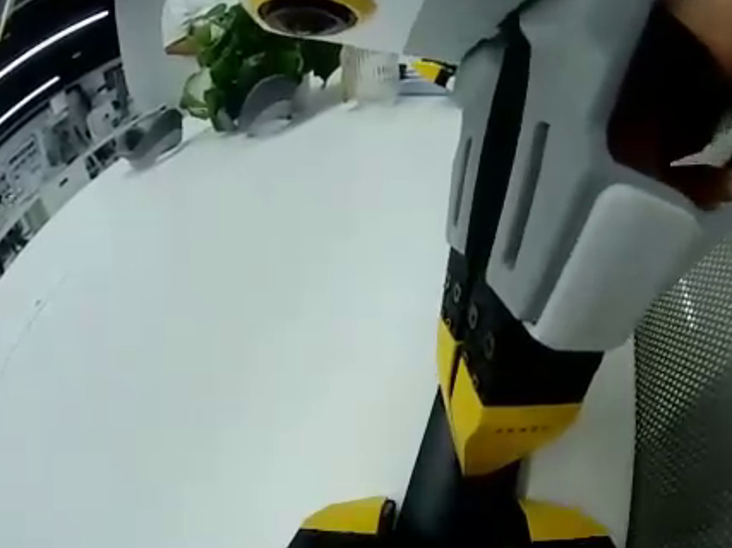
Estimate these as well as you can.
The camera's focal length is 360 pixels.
* **the surface at (535, 432) depth:** 3.0 inches
* **the surface at (657, 459) depth:** 3.8 inches
* **the surface at (323, 432) depth:** 5.7 inches
* **the surface at (393, 317) depth:** 7.4 inches
* **the surface at (429, 487) depth:** 4.2 inches
* **the surface at (374, 180) depth:** 12.4 inches
* **distance from the surface at (328, 446) to the surface at (393, 317):** 3.0 inches
